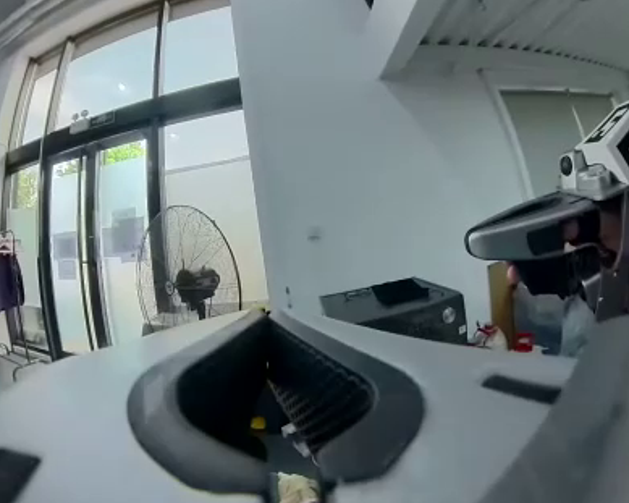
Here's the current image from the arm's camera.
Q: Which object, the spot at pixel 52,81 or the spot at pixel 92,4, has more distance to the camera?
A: The spot at pixel 52,81.
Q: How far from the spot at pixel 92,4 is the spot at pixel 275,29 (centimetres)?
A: 260 cm.
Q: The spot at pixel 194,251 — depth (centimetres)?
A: 192 cm.
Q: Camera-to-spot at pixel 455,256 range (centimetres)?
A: 185 cm.
